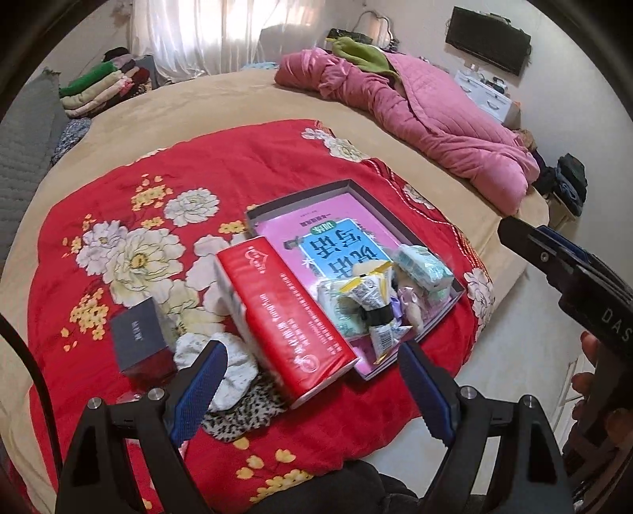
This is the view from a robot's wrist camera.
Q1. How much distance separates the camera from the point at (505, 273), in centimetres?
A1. Depth: 42.8 centimetres.

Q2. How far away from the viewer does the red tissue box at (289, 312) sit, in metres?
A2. 0.231 metres, roughly.

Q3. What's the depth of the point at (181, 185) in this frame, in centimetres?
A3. It's about 44.1 centimetres away.

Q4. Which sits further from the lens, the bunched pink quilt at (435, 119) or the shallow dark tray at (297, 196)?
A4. Farther: the bunched pink quilt

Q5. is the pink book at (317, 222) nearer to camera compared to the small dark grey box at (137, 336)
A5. No.

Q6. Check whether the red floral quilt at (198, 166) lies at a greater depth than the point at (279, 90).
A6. No.

